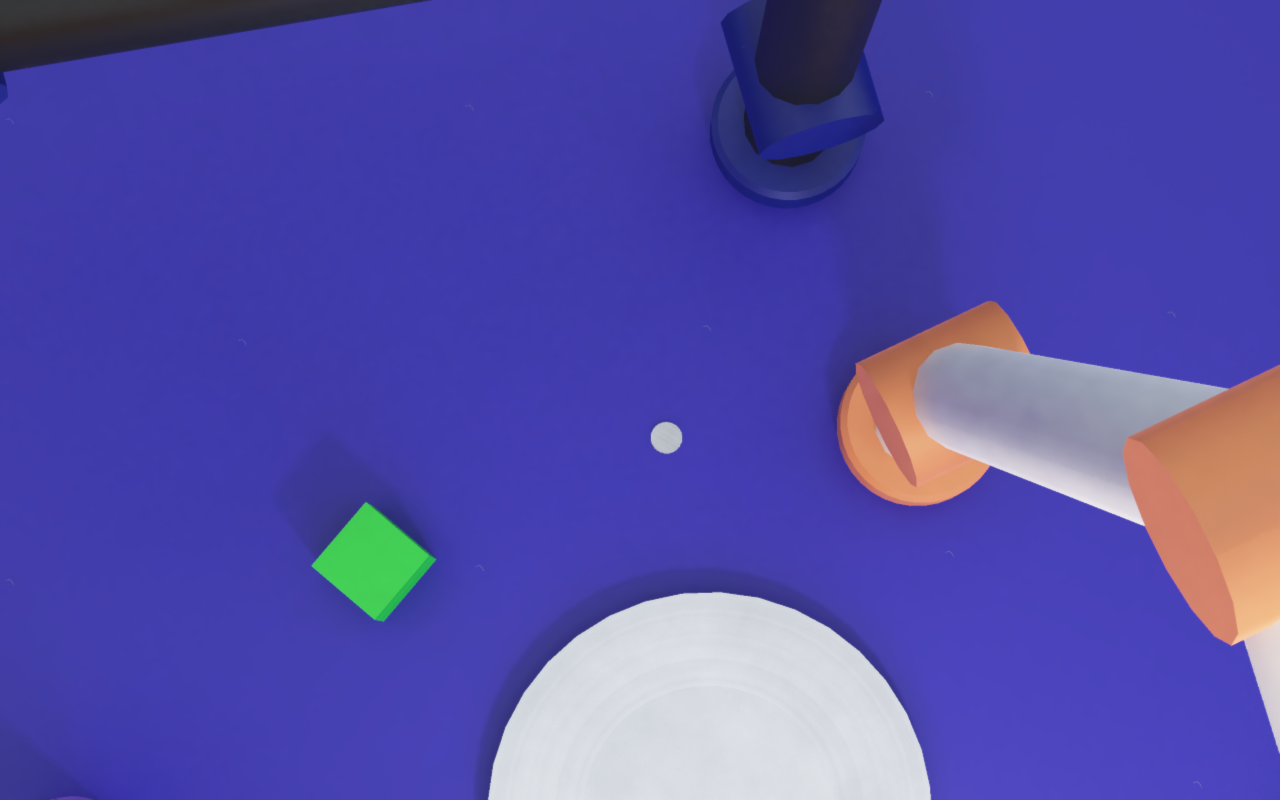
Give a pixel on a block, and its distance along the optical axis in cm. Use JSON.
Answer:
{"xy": [373, 562], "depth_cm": 143.0}

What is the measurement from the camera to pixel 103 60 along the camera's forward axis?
1516 mm

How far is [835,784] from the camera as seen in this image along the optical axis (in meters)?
1.46

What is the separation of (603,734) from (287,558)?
22.4 centimetres

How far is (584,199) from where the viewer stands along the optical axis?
1506 mm

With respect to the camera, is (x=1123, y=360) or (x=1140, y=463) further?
(x=1123, y=360)

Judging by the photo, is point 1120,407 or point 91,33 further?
point 91,33

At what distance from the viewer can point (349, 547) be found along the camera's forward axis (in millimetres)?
1431

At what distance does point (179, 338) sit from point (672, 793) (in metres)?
0.42

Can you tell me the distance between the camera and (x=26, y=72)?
1515mm

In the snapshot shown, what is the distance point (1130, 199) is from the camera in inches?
59.25

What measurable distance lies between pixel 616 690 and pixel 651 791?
65 millimetres

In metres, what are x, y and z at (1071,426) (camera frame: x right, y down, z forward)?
(0.172, 0.011, 0.955)

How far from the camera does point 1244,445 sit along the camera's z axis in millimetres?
756

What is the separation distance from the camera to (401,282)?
1.50 metres

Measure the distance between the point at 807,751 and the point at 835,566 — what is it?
115 millimetres

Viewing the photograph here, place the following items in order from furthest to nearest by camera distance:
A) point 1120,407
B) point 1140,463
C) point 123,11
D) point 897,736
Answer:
point 897,736 > point 123,11 > point 1120,407 > point 1140,463

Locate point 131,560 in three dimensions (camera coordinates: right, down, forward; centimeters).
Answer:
(-31.5, 9.9, 148.0)
